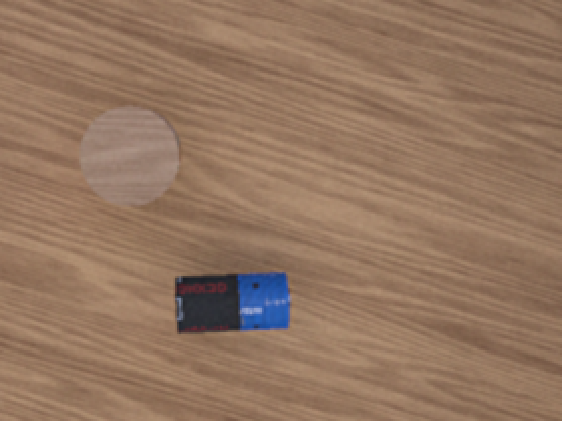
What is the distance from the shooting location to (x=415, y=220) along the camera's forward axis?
1.301ft

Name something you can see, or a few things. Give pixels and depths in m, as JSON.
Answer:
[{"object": "cylinder", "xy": [129, 156], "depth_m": 0.334}, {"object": "battery", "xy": [232, 303], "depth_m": 0.366}]

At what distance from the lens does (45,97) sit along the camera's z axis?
37.4cm

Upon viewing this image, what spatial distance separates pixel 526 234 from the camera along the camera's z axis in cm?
40.2

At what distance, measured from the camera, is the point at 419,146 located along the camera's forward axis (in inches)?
15.48

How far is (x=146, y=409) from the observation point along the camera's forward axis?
39.3cm

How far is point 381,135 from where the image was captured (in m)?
0.391
